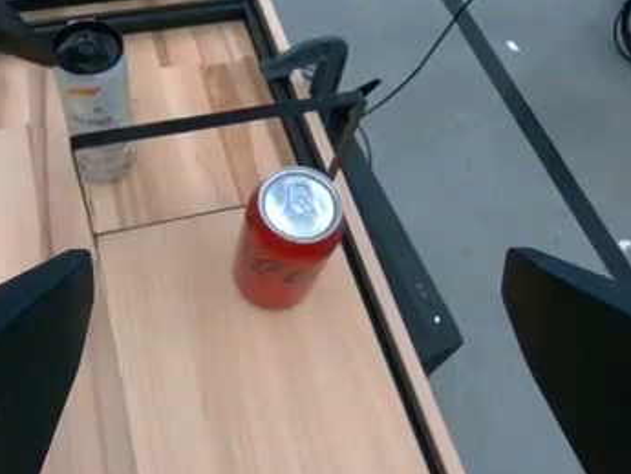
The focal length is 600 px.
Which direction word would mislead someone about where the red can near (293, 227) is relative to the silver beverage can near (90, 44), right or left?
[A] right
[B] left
[B]
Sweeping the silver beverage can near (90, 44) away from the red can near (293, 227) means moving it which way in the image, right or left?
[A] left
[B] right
[A]
